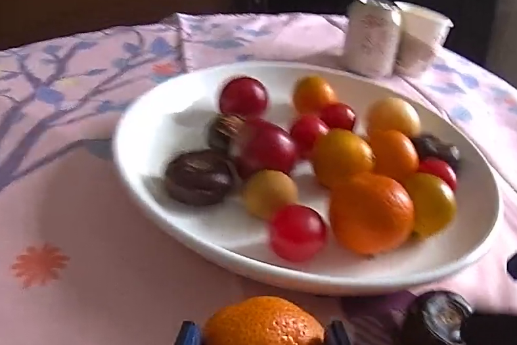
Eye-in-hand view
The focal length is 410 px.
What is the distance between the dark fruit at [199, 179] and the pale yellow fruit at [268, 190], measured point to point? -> The distance is about 4.0 cm.
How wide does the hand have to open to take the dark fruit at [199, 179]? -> Close to 4.0 cm.
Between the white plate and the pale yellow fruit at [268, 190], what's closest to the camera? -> That would be the pale yellow fruit.
